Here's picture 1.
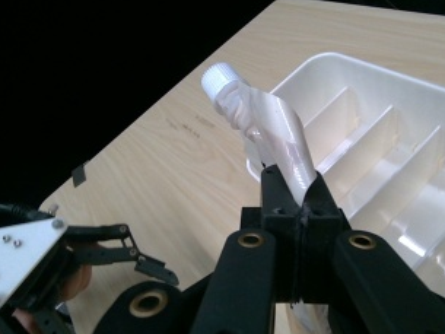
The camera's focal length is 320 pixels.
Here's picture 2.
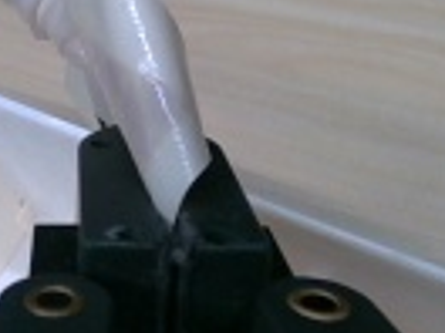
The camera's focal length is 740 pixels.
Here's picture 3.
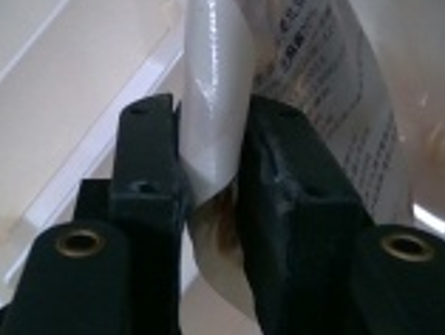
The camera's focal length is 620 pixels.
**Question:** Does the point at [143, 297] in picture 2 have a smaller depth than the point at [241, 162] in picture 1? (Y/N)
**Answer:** Y

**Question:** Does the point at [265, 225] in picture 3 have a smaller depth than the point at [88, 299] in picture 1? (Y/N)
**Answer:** Y

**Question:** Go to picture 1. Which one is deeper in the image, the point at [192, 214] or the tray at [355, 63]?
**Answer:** The point at [192, 214]

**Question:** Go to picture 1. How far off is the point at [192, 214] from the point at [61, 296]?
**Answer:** 155 mm

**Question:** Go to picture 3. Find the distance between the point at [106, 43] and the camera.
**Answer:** 243 mm

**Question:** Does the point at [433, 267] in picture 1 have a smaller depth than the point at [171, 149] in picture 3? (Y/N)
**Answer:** N

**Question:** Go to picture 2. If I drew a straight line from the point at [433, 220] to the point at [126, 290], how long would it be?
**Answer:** 216 mm

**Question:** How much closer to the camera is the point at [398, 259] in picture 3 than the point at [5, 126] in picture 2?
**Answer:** 149 mm

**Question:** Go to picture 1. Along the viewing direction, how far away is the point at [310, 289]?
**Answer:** 78 mm

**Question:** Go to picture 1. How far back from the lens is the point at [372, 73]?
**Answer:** 273 mm

